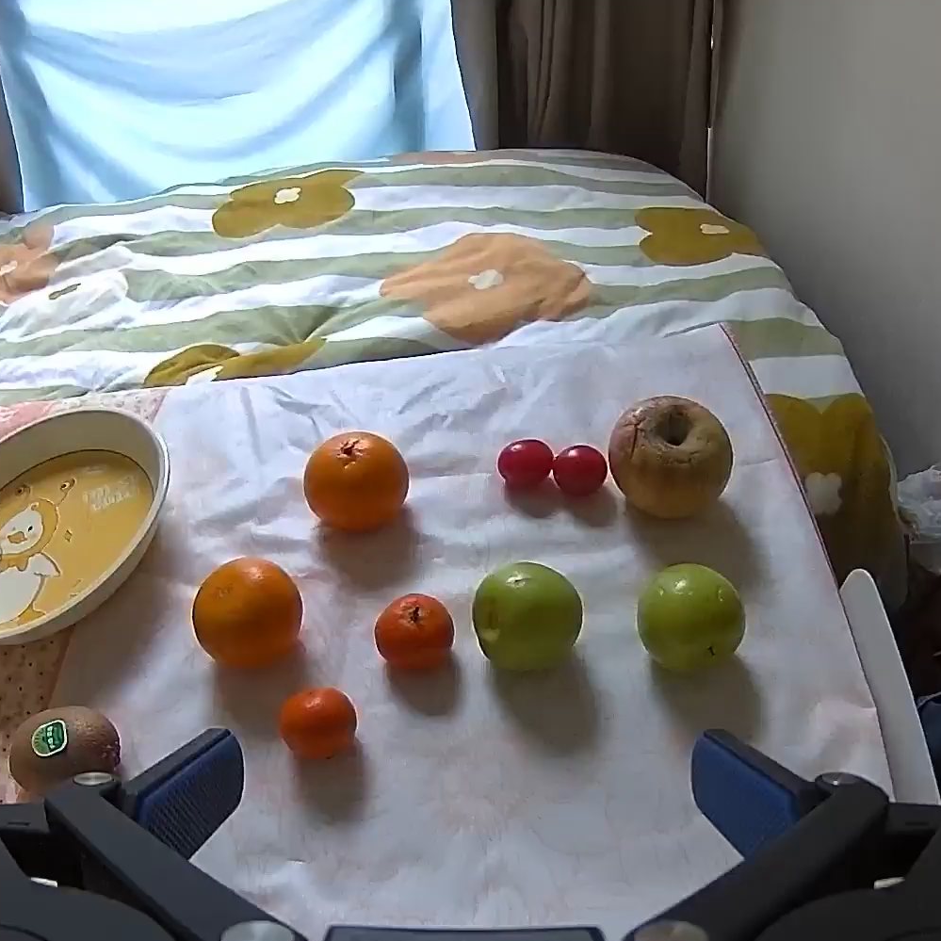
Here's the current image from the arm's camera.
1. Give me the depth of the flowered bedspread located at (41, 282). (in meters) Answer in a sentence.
The camera sees the flowered bedspread located at (41, 282) at a depth of 1.027 meters.
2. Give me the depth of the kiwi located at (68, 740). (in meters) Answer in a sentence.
The camera sees the kiwi located at (68, 740) at a depth of 0.290 meters.
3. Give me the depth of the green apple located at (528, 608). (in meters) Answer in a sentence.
The camera sees the green apple located at (528, 608) at a depth of 0.324 meters.
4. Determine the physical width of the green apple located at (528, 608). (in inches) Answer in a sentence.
The green apple located at (528, 608) has a width of 2.0 inches.
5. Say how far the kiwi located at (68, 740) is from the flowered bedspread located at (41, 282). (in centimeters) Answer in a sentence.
In the real scene, the kiwi located at (68, 740) and the flowered bedspread located at (41, 282) are separated by 111.2 centimeters, point to point.
